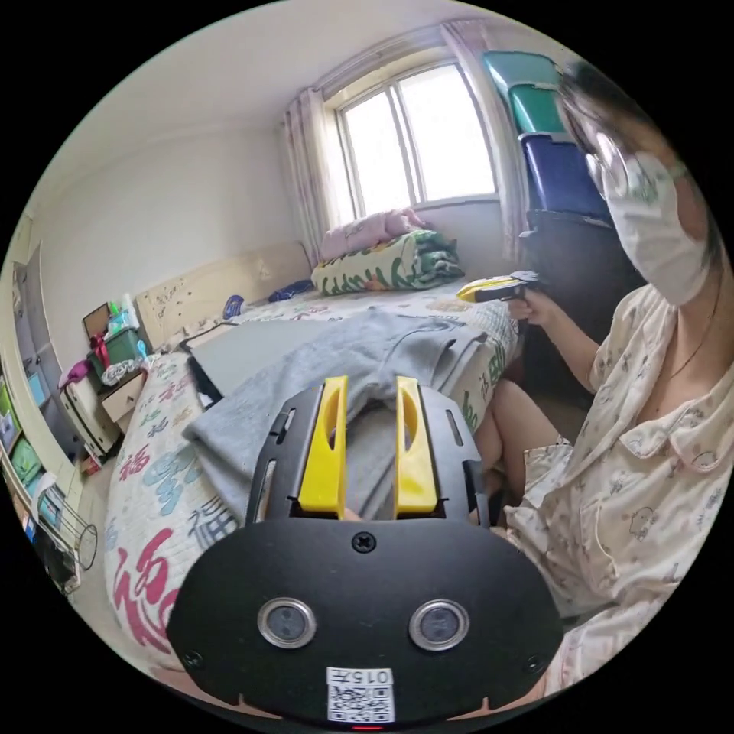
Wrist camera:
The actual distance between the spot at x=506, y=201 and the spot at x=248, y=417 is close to 199.6 cm.
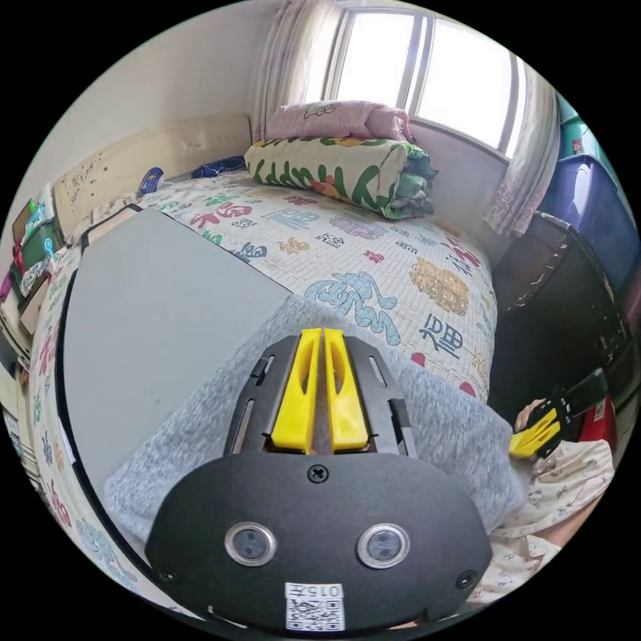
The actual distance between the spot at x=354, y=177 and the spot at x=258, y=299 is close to 81.9 cm.
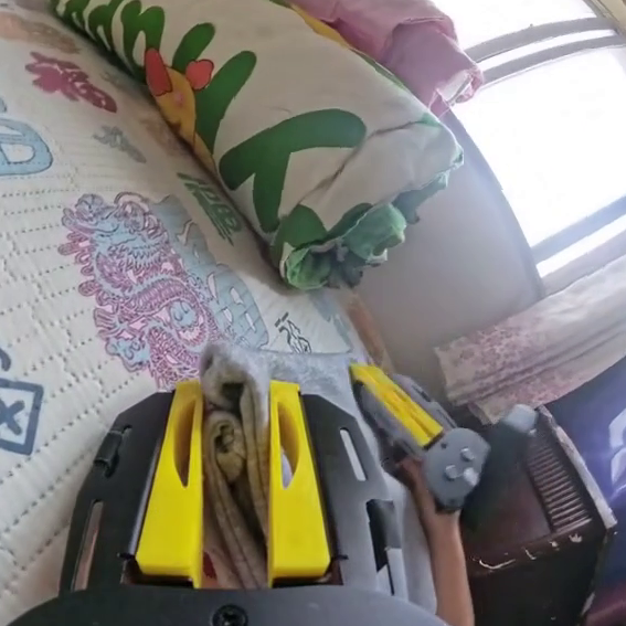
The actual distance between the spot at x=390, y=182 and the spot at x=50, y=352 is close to 42.7 cm.
